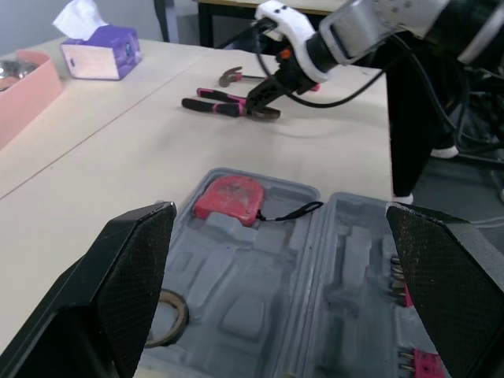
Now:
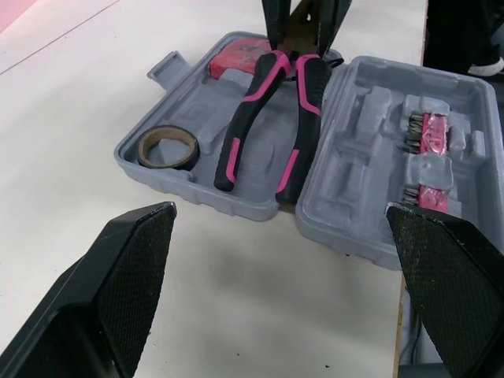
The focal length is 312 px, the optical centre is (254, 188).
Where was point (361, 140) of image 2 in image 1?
[349, 290]
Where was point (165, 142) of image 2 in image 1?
hidden
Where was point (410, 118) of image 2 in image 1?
[391, 261]
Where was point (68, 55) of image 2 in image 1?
[51, 193]
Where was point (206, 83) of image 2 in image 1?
[192, 225]
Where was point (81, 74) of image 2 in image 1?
[64, 216]
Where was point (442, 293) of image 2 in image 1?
on the gripper
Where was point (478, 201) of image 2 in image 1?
hidden
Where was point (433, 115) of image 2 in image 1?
hidden
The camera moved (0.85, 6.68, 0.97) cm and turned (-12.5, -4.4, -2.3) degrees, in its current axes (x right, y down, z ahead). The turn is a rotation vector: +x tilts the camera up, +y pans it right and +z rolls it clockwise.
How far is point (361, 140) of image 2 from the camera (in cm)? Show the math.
Same point in image 1: (349, 290)
Lens distortion: small
Corrected for the turn = (349, 290) rotated by (12.5, 4.4, 2.3) degrees = (368, 224)
Parallax in y = 224 - 140 = 84 px
Pixels from centre = 224 - 188 = 36 px
Depth = (focal length * move down - pixels from centre * move ahead) / parallax = (312 * 6.68 - 36 * 0.97) / 84 = (2084.16 - 34.92) / 84 = 2049.24 / 84 = 24.4 cm
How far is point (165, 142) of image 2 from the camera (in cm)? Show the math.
Same point in image 1: hidden, so can't triangulate
Estimated depth ≈ 23.4 cm
